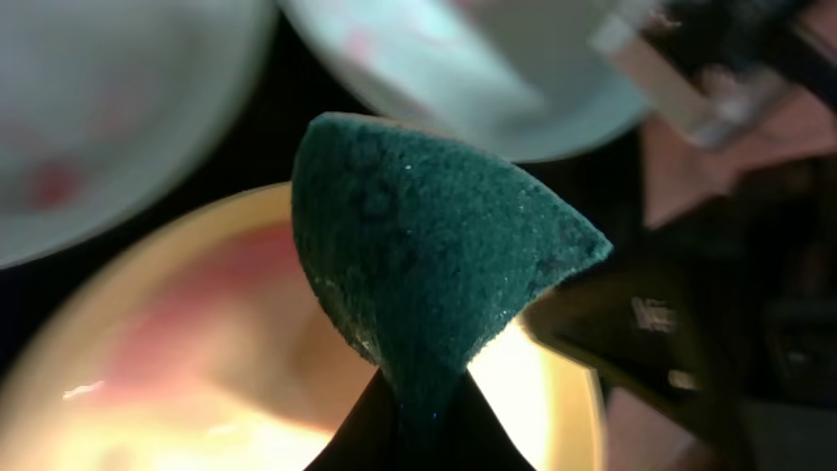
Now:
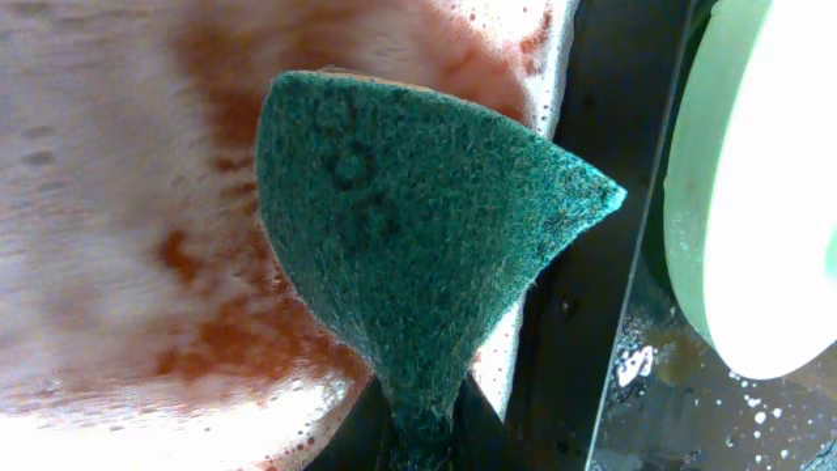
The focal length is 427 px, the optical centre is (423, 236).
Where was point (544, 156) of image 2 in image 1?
moved
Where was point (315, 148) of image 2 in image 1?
moved
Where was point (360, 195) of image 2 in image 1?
moved
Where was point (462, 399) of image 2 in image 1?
on the gripper
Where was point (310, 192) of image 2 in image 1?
moved
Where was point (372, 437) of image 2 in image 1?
on the gripper
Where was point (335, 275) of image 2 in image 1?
moved
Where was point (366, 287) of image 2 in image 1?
moved
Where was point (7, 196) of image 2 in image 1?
out of view
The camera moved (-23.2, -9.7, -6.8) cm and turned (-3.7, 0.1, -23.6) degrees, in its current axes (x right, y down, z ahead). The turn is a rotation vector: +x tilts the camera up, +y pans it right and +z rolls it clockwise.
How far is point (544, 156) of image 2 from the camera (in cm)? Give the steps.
In image 1: it moved, so can't triangulate
Estimated depth: about 7.1 cm
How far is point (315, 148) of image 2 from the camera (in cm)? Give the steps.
In image 1: it moved, so can't triangulate
Estimated depth: about 7.0 cm
